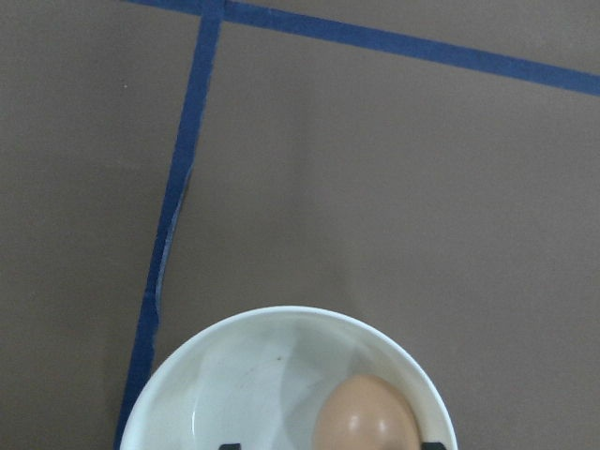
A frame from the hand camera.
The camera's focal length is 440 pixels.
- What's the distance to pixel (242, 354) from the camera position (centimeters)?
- It's 19.3 cm away.
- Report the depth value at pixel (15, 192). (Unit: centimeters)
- The depth is 20.0 cm.
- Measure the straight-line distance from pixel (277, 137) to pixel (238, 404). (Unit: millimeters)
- Roughly 123 mm in a straight line.
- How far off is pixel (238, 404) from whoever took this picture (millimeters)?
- It's roughly 195 mm from the lens.
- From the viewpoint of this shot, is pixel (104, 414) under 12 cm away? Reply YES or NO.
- NO.
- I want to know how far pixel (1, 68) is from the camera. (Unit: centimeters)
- Close to 20.1 cm.
